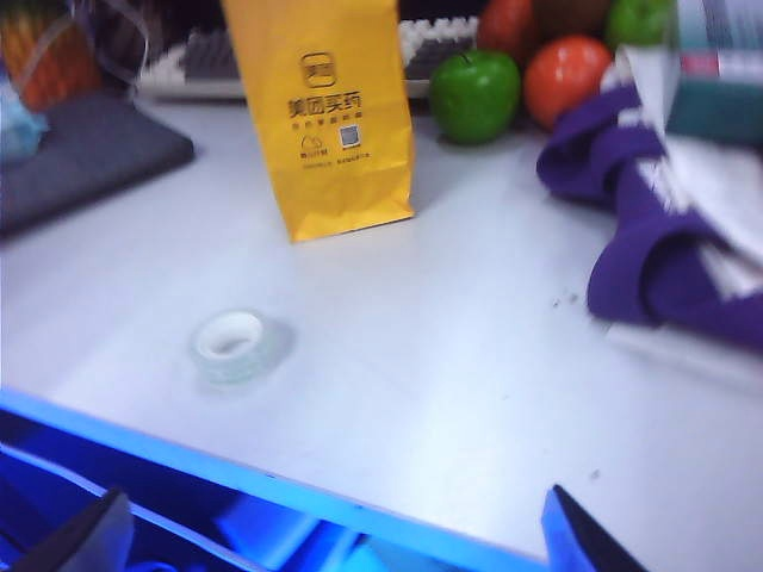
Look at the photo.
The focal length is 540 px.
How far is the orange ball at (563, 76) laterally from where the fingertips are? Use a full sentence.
With respect to the gripper tips, the lateral displacement of the orange ball at (563, 76) is 142 millimetres to the right.

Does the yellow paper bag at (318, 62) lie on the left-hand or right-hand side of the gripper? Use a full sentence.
The lateral correction needed for the yellow paper bag is to the left.

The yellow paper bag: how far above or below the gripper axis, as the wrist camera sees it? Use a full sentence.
The up/down move of the end effector in its own frame that lines it up with the yellow paper bag is 25 millimetres up.

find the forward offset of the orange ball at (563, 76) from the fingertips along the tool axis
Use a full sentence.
Looking down the gripper's axis, the fingertips are behind the orange ball at (563, 76) by 403 millimetres.

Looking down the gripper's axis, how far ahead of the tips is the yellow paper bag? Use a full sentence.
The forward distance from the fingertips along the approach axis to the yellow paper bag is 282 millimetres.

